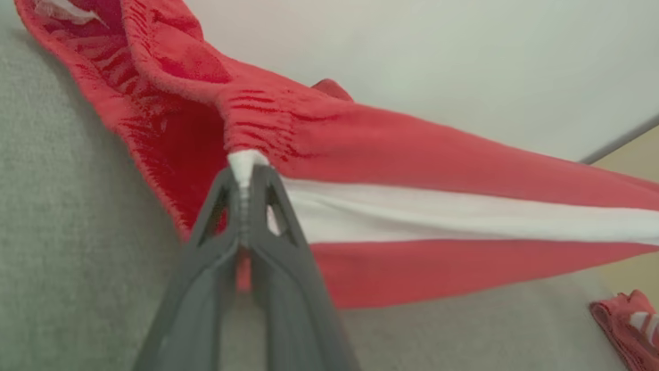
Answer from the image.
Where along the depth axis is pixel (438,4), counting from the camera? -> 46.9 centimeters
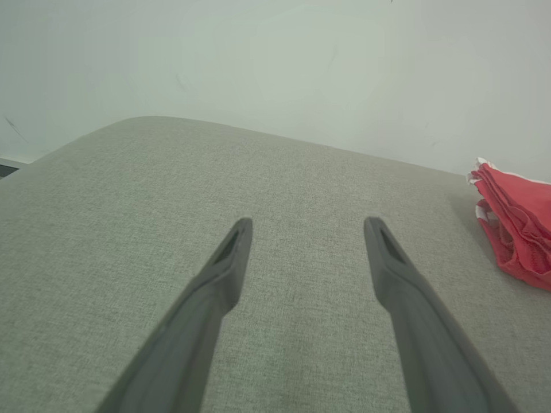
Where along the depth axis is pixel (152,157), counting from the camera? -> 35.6 centimeters
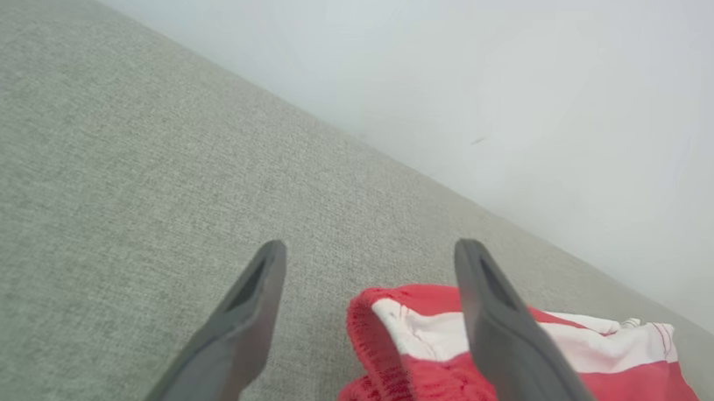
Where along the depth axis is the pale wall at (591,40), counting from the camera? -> 44.4 centimeters
